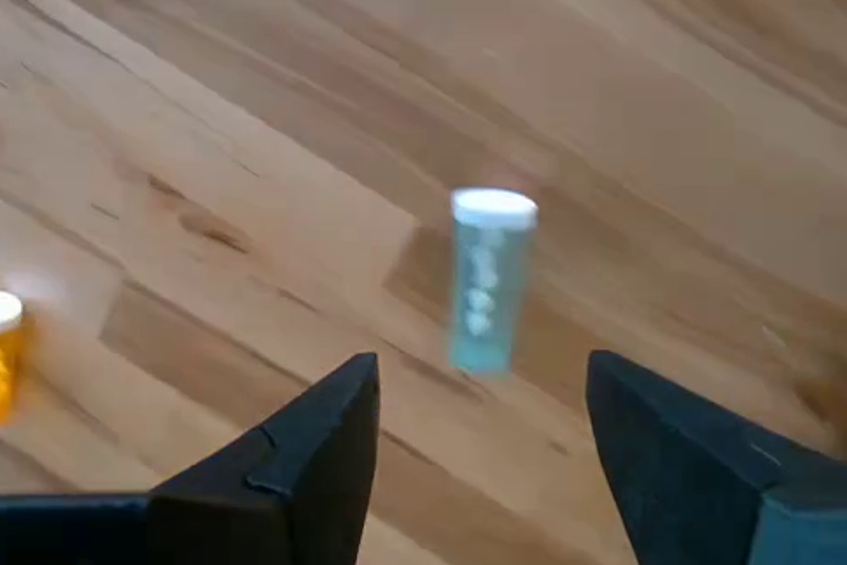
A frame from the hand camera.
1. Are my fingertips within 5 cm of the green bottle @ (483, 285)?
No.
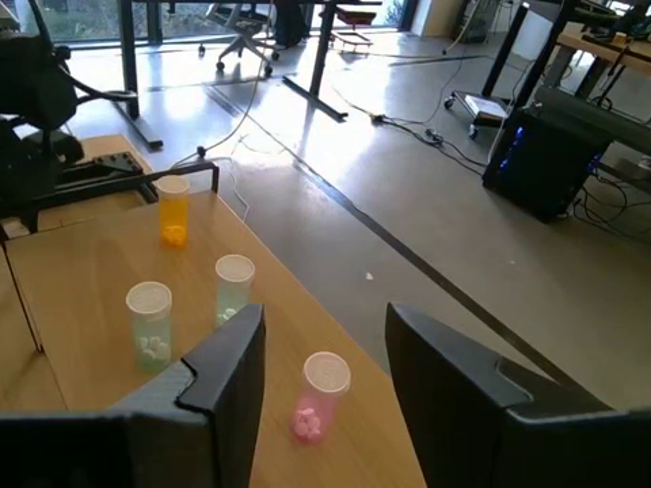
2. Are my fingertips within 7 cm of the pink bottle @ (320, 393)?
No.
